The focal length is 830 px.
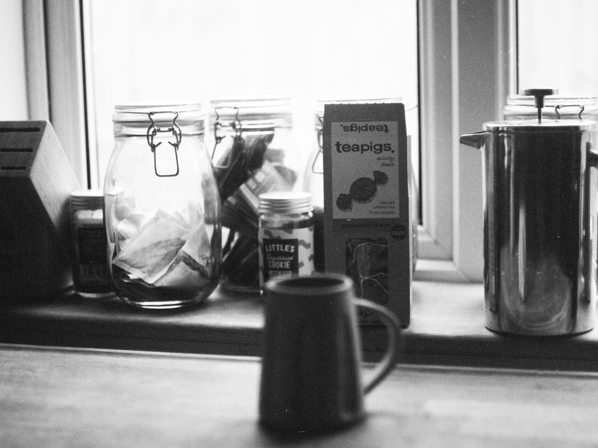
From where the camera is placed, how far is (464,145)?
3.94 feet

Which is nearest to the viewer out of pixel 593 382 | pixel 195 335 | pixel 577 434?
pixel 577 434

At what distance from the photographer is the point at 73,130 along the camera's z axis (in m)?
1.40

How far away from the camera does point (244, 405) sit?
0.81 meters

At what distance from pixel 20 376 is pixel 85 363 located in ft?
0.24

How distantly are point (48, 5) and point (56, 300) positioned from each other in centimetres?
52

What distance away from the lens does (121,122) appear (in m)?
1.12

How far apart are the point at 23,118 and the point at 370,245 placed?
0.70 meters

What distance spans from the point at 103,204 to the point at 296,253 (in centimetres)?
29

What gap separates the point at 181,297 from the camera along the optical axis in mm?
1118

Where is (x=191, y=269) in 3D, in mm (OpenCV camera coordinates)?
(-143, 61, 1114)

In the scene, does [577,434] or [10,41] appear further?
[10,41]

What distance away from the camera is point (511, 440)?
71 centimetres

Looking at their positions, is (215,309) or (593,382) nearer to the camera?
(593,382)

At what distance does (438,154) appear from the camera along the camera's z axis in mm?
1257

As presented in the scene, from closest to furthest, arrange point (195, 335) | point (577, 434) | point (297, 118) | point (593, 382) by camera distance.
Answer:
point (577, 434) < point (593, 382) < point (195, 335) < point (297, 118)

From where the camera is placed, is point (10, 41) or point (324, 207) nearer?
point (324, 207)

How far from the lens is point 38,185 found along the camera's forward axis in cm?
113

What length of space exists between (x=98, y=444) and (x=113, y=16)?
87 cm

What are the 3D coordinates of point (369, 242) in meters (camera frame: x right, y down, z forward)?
(0.08, 0.02, 0.99)

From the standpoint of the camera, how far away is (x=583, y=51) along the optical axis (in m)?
1.20

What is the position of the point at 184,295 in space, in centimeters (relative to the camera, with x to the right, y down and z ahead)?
(-15, 10, 112)

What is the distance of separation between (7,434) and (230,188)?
0.53 m
